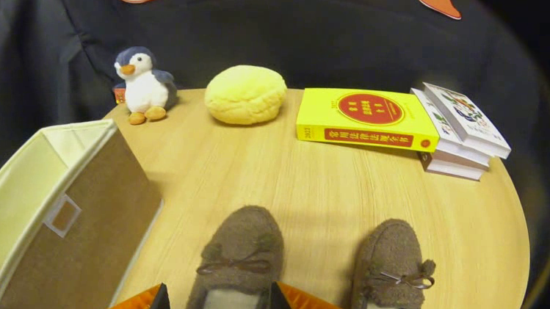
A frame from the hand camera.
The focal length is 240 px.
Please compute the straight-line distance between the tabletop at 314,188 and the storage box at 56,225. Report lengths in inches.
Around 13.1 in
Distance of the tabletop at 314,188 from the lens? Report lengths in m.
Around 0.359 m
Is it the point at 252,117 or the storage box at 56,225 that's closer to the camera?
The storage box at 56,225
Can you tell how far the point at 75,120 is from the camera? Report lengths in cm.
Around 75.3 cm
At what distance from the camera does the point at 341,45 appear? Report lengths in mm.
Around 582 mm
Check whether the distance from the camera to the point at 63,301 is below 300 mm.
Yep
